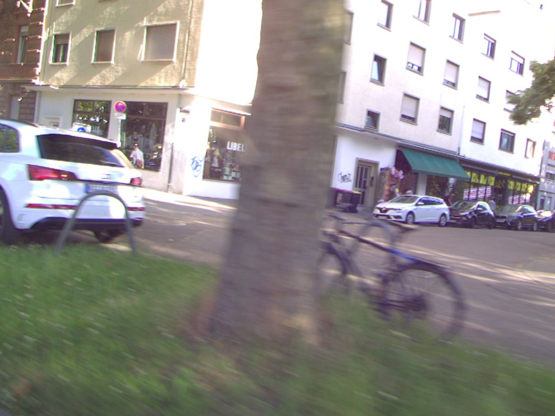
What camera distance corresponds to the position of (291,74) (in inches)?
114

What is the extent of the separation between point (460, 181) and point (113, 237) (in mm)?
27365

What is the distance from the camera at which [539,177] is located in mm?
36452

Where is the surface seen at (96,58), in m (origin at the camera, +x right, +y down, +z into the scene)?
(-8.51, -6.85, 23.46)

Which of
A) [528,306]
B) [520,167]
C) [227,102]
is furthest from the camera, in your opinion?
[520,167]

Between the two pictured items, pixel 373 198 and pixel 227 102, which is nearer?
pixel 227 102

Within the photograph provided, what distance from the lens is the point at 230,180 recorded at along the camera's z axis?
20.6m

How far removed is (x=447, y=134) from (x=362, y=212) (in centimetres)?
872

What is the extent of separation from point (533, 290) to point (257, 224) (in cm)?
746

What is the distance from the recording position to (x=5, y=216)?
6289 millimetres

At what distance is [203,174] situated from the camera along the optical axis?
1958 cm

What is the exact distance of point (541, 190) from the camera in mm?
38040

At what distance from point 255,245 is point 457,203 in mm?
24550

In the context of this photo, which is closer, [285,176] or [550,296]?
[285,176]

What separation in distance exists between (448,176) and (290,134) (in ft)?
87.1

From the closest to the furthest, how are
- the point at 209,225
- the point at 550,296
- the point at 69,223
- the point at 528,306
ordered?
1. the point at 69,223
2. the point at 528,306
3. the point at 550,296
4. the point at 209,225

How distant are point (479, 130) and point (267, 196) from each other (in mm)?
32329

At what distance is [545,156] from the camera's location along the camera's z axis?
3785 cm

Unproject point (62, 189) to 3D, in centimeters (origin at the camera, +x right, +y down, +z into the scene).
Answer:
(-267, -24, 632)

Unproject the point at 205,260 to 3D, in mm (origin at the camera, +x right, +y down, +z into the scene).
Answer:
(-1070, 760, 7418)

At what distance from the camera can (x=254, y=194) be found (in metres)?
3.01

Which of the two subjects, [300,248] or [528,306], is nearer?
[300,248]

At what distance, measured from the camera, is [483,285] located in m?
8.50
